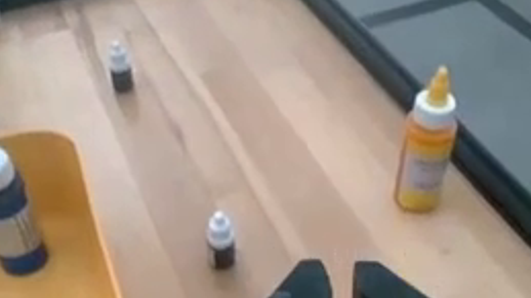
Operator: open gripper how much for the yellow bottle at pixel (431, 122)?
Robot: Approx. 0.034 m
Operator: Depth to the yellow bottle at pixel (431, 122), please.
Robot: Approx. 0.452 m
